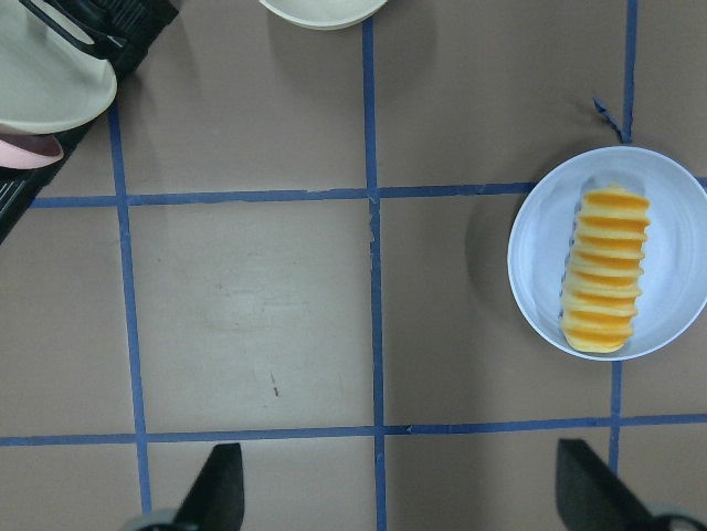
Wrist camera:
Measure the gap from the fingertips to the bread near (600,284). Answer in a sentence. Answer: The straight-line distance between the gripper tips and the bread near (600,284) is 36.4 centimetres.
